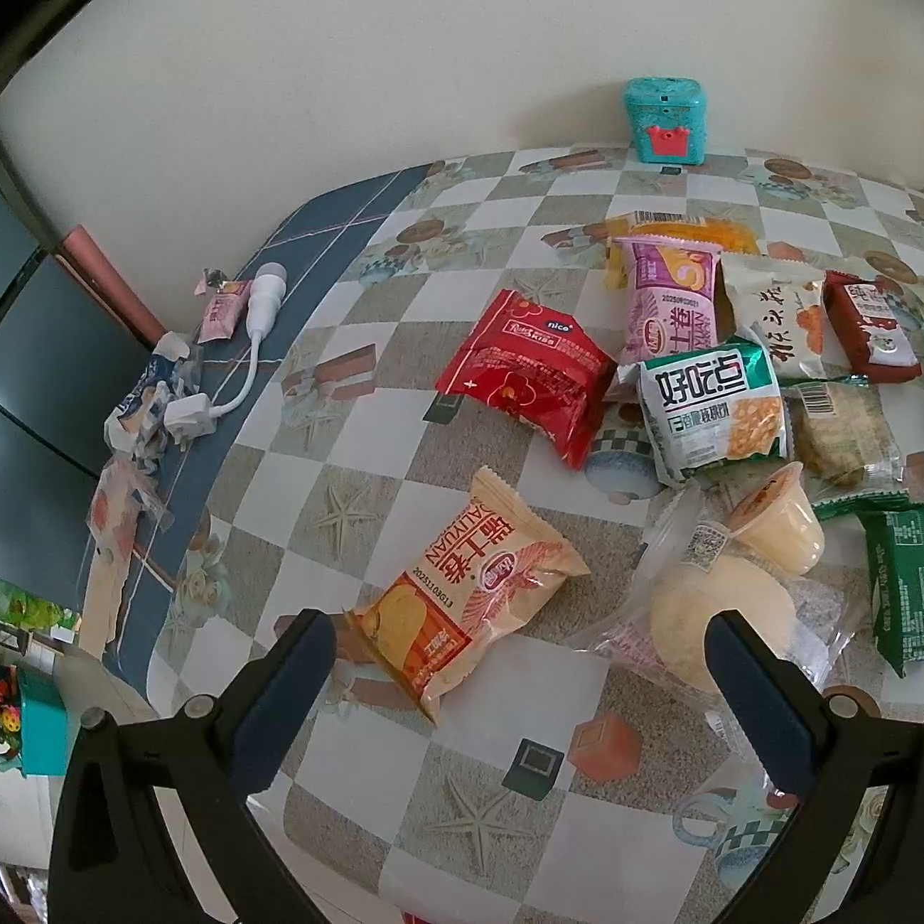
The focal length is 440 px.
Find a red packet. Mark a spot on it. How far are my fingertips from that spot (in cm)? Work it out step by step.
Where the fingertips would meet: at (517, 602), depth ≈ 13.1 cm
Red packet: at (525, 360), depth ≈ 19.5 cm
Ahead = object depth − fingertip depth = 19.5 − 13.1 = 6.4 cm
Right of the fingertips ≈ 0.4 cm
Down from the fingertips ≈ -9.4 cm
Straight-line distance = √(ahead² + right² + down²) = √(6.4² + 0.4² + (-9.4)²) = 11.4 cm
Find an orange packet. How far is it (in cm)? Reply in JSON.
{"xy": [497, 563], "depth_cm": 16.6}
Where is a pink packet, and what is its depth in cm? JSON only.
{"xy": [221, 315], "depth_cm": 37.4}
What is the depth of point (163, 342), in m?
0.366
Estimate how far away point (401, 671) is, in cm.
16.0
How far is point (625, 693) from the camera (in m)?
0.164
